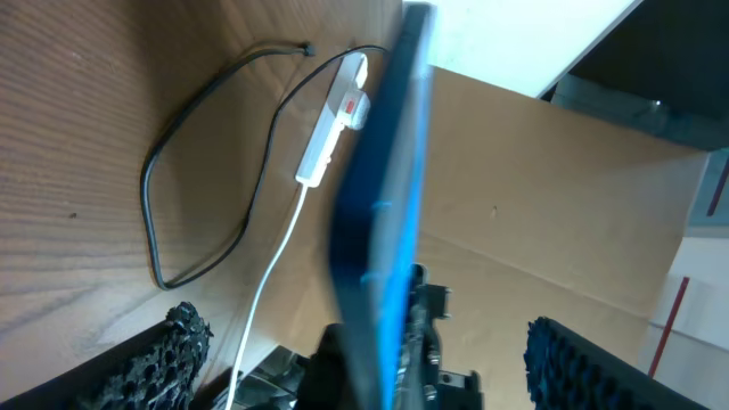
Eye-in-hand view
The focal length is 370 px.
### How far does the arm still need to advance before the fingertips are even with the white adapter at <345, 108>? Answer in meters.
0.443 m

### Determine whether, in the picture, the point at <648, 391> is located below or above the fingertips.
below

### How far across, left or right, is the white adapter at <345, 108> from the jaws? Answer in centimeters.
left 3.0 cm

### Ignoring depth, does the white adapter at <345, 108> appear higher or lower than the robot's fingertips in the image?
higher

